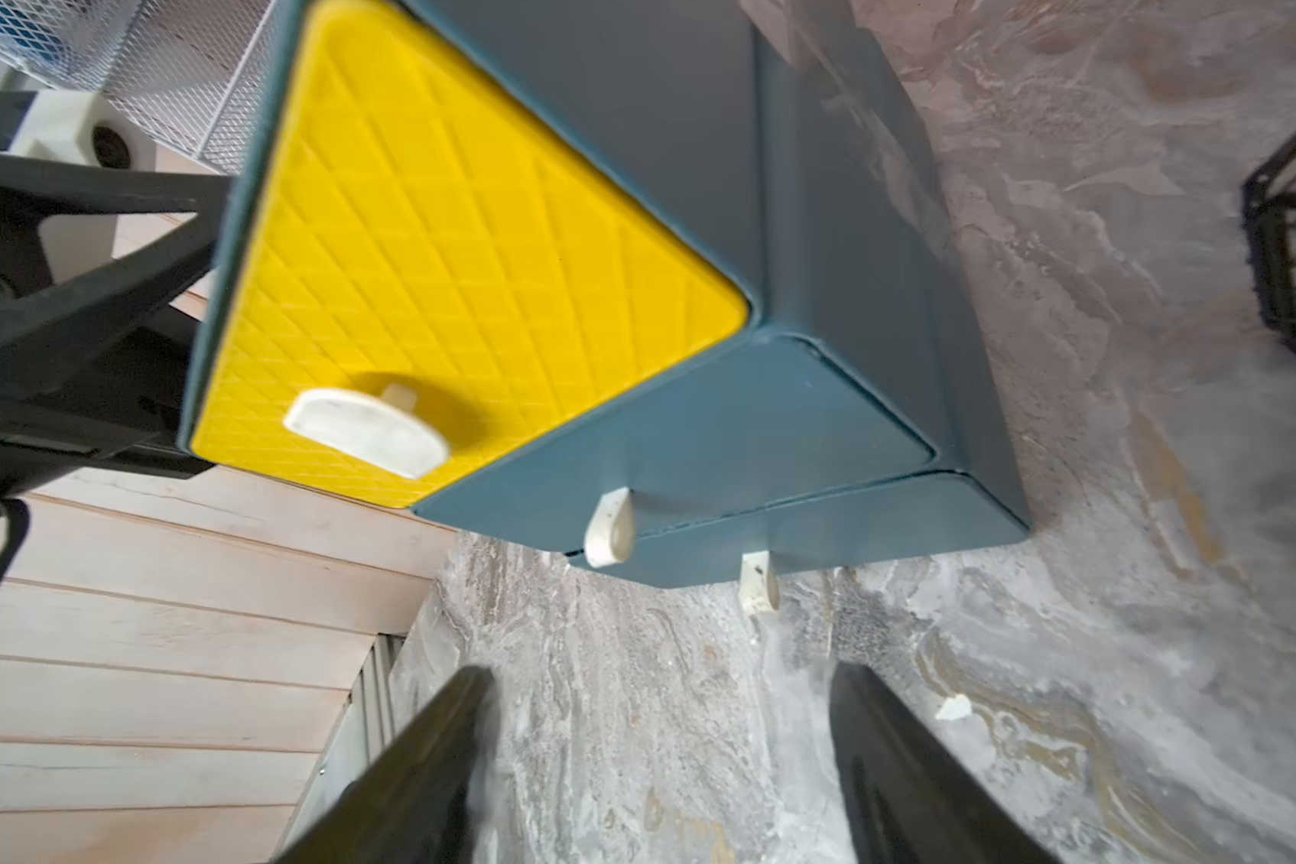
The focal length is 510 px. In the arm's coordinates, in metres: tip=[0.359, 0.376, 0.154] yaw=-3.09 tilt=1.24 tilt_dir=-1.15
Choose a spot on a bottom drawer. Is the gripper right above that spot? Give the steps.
Bottom drawer: pixel (919, 514)
Where the gripper would land: (968, 740)
Error right in the image ~ 0.022 m (measured in the arm's xy plane; from this camera angle, the point appears left of the landing spot)
Error up in the image ~ 0.052 m
Image right, in the arm's axes = (cos(yaw), sin(yaw)) = (cos(-3.09), sin(-3.09)) = (-0.999, -0.052)
Image up, in the arm's axes = (-sin(yaw), cos(yaw)) = (0.052, -0.999)
Move = error right * image right + error up * image up = 0.022 * (-0.999, -0.052) + 0.052 * (0.052, -0.999) = (-0.019, -0.053) m
Target = tip + move = (0.359, 0.376) + (-0.019, -0.053) = (0.340, 0.323) m
Length of the move = sqrt((-0.019)**2 + (-0.053)**2) = 0.056 m
Lined up (within 0.02 m)? 0.056 >= 0.02, so no
